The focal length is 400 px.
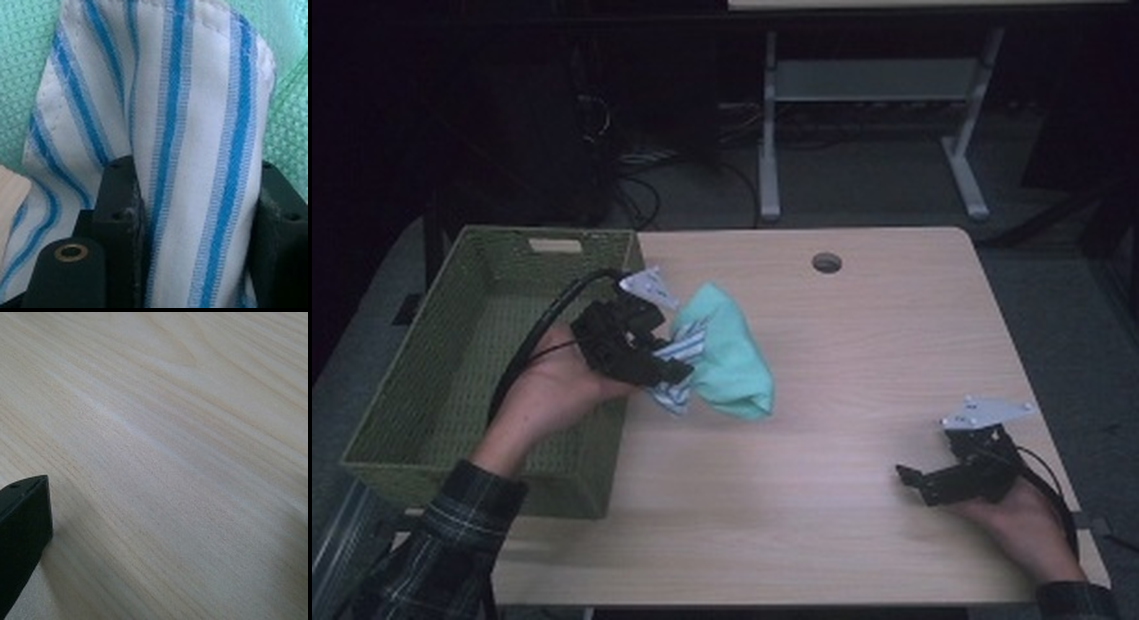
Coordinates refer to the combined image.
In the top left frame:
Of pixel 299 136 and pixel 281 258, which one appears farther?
pixel 299 136

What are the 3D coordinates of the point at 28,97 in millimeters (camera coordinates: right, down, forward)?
(-31, -14, 99)

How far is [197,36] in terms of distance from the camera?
78 millimetres

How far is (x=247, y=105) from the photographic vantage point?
8.0 cm

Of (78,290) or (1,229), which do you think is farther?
(1,229)

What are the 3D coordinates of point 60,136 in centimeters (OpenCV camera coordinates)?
(-2.3, -0.4, 9.9)

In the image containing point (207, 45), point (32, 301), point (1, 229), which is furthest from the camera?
point (1, 229)

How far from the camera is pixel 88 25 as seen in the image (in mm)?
91

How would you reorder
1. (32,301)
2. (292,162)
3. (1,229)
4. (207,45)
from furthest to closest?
(1,229) > (292,162) > (207,45) > (32,301)

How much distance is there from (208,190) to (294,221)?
17 millimetres

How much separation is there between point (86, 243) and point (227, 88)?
0.131 feet

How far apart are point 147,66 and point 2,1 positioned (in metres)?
0.042

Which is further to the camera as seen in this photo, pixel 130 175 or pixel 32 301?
pixel 130 175

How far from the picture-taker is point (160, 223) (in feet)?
0.273

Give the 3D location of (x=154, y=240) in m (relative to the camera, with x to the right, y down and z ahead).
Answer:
(0.000, 0.018, 0.084)

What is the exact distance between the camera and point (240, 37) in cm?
7.8

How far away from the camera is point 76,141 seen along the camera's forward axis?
3.93 inches

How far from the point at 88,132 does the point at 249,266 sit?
49 millimetres

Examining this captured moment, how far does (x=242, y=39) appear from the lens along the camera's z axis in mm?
78

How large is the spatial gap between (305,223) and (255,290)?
0.070 ft

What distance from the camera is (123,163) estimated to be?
0.097m

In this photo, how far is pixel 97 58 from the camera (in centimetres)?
9.3

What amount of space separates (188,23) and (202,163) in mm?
28
